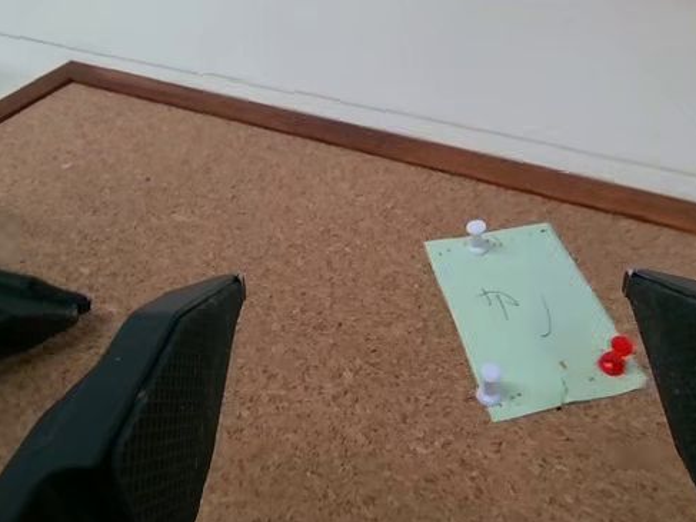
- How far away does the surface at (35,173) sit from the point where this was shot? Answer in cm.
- Approximately 26.4 cm
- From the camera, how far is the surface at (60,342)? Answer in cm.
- Approximately 19.3 cm
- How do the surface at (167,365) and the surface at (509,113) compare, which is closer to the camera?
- The surface at (167,365)
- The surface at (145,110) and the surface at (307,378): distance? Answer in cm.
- Approximately 19.4 cm
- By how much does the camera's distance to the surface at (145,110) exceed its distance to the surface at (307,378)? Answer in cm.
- Approximately 12.5 cm
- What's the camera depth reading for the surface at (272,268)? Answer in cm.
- Approximately 20.8 cm
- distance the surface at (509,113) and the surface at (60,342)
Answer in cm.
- Approximately 23.1 cm
